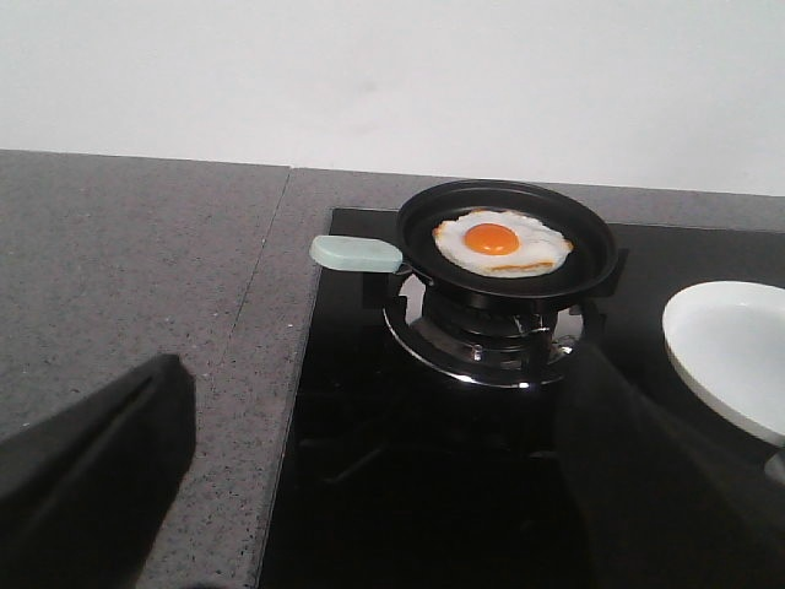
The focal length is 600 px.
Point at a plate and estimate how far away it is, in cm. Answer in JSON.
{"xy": [724, 328], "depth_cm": 49.9}
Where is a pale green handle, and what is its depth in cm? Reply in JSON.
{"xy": [336, 252], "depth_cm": 36.7}
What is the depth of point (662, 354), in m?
0.477
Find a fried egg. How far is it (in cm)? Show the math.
Location: (499, 244)
Edges: (436, 243), (570, 243)
Size in the image = 570 - 436 = 134 px
Physical size ≈ 10.6 cm
Depth = focal length × physical size / size in the image = 600 × 10.6 / 134 = 47.5 cm
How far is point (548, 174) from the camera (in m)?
0.727
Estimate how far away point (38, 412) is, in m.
0.403
